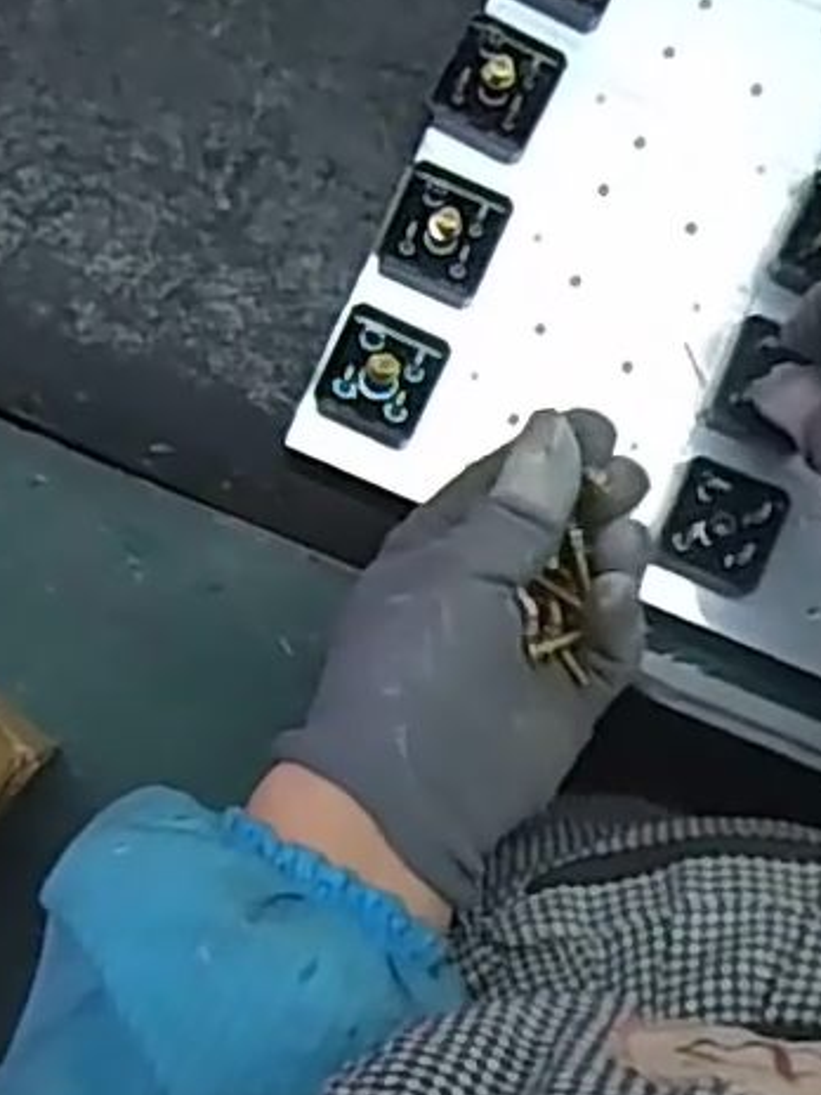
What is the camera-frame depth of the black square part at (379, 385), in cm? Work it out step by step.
Edges: (401, 323), (352, 431)
Physical size across the line of sight ≈ 3.8 cm
Apparent size = √((401 - 352)² + (431 - 323)²) = 119 px
Focal length ≈ 1390 px
Depth = focal length · physical size / apparent size = 1390 · 3.8 / 119 = 44.4 cm
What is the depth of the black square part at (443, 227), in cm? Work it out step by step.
Edges: (464, 180), (415, 290)
Physical size across the line of sight ≈ 3.9 cm
Apparent size = √((464 - 415)² + (290 - 180)²) = 120 px
Depth = focal length · physical size / apparent size = 1390 · 3.9 / 120 = 45.2 cm
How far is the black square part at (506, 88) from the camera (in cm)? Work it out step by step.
Edges: (524, 34), (467, 144)
Physical size across the line of sight ≈ 4.0 cm
Apparent size = √((524 - 467)² + (144 - 34)²) = 124 px
Depth = focal length · physical size / apparent size = 1390 · 4.0 / 124 = 44.8 cm
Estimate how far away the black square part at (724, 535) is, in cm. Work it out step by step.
Edges: (744, 473), (698, 585)
Physical size across the line of sight ≈ 3.9 cm
Apparent size = √((744 - 698)² + (585 - 473)²) = 121 px
Depth = focal length · physical size / apparent size = 1390 · 3.9 / 121 = 44.8 cm
